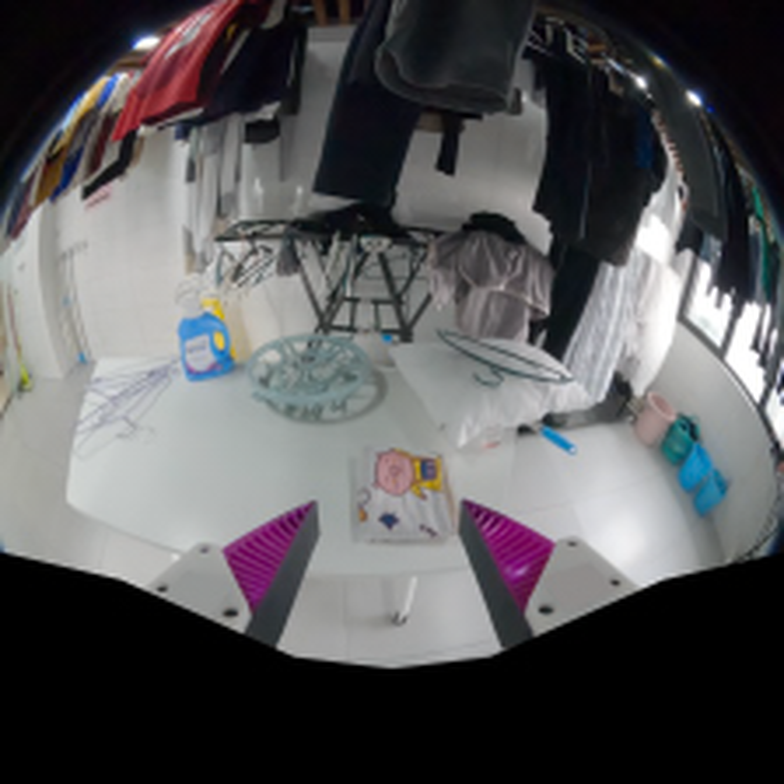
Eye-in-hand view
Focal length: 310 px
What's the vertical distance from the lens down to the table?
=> ~0.472 meters
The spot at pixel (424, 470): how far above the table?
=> ~0.015 meters
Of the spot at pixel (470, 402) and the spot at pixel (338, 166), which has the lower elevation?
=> The spot at pixel (470, 402)
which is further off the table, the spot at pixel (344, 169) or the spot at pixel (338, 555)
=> The spot at pixel (344, 169)
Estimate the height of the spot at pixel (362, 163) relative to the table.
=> ~0.536 meters
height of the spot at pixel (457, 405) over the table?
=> ~0.105 meters
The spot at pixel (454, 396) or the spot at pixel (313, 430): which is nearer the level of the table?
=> The spot at pixel (313, 430)
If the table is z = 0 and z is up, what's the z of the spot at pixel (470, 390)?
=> ~0.126 meters
